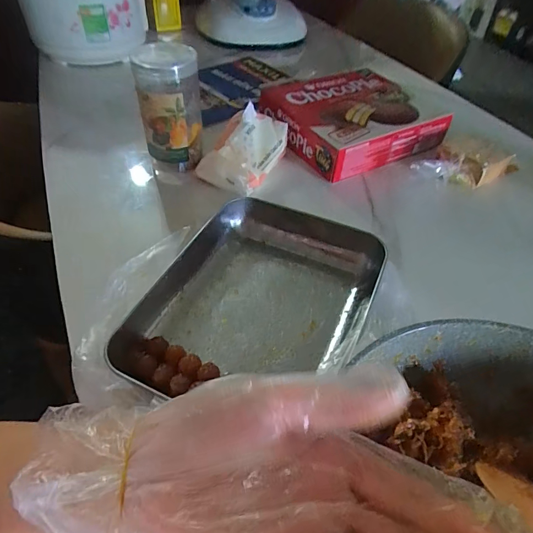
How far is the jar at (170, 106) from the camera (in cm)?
54.8
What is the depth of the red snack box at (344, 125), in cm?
66.9
